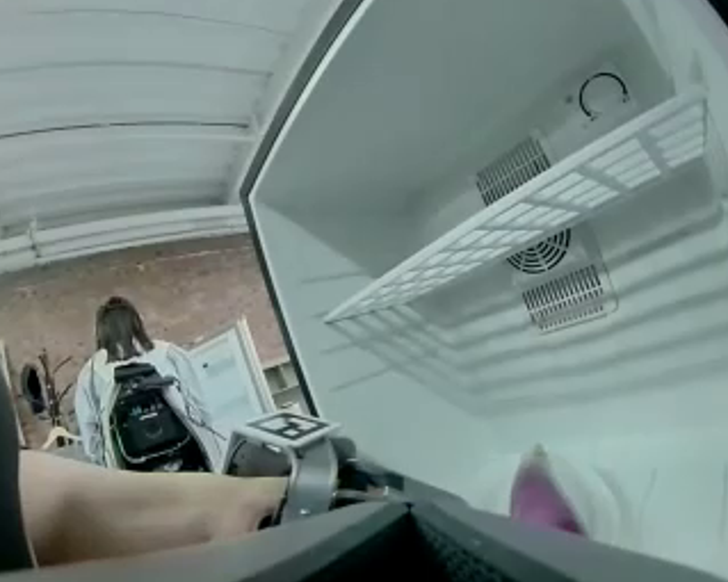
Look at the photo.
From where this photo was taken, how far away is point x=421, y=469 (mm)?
372

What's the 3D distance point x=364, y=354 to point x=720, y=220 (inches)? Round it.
15

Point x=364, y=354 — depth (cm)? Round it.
39

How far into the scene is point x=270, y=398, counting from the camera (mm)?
1892

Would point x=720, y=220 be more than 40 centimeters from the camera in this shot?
no

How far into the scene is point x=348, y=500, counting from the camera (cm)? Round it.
21

